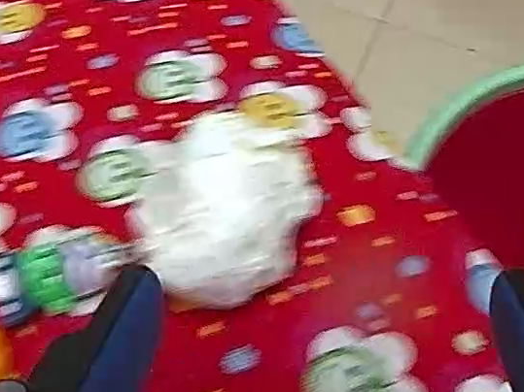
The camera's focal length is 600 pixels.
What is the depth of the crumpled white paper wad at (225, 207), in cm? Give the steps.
Physical span ≈ 5.8 cm
Endpoints: (181, 134), (272, 285)
Span in pixels = √((272 - 181)² + (285 - 134)²) = 176 px
Depth = focal length × physical span / span in pixels = 600 × 5.8 / 176 = 19.8 cm
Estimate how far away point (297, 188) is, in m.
0.199
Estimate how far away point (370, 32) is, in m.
1.239
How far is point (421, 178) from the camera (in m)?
0.259
